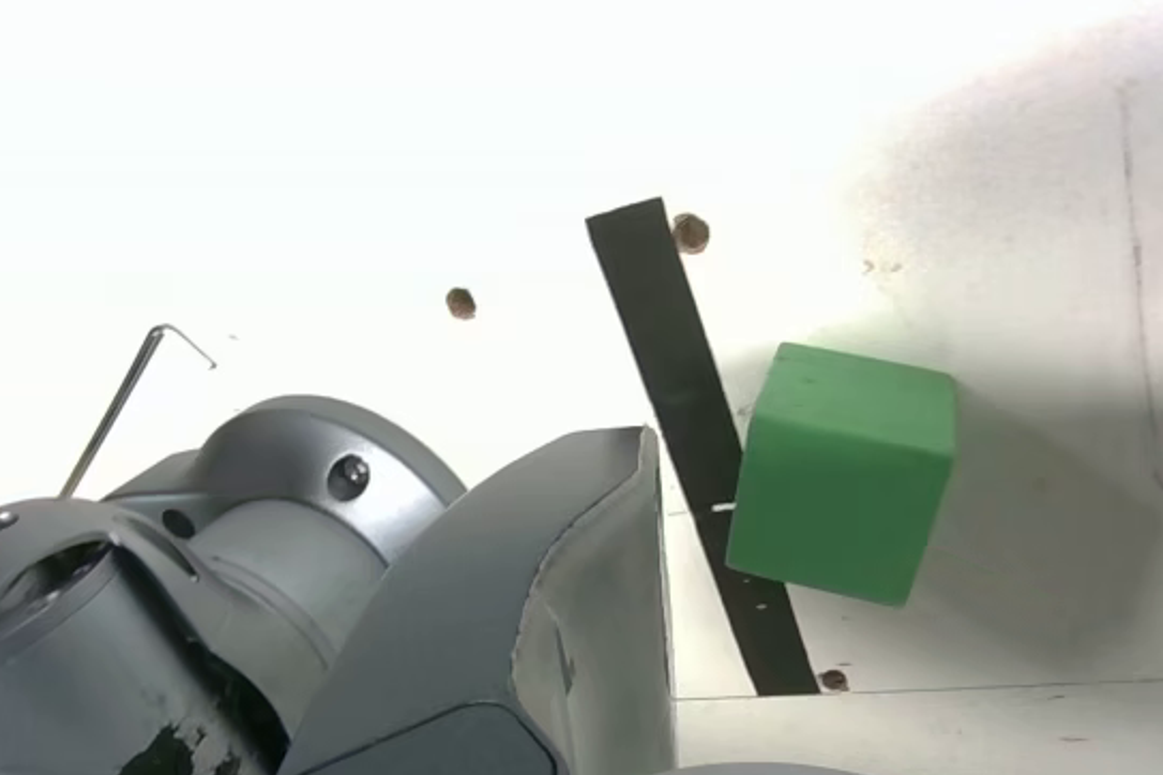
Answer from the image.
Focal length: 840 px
[request] Suppose the lens faces north horizontally: is the green cube seen at x=851, y=431 more to the east or west of the image centre?
[reply] east
[request] Suppose a light puff of air blows the green cube seen at x=851, y=431 slightly toward the camera's right. Do the green cube seen at x=851, y=431 and the narrow black strip end up closer together or further apart?
[reply] further apart
[request] If objects in the photo were listed from top to bottom, which of the green cube seen at x=851, y=431 or the narrow black strip would come earlier?
[reply] the narrow black strip
[request] Which of the green cube seen at x=851, y=431 or the narrow black strip survives longer if the picture is cropped upward from its bottom?
[reply] the narrow black strip
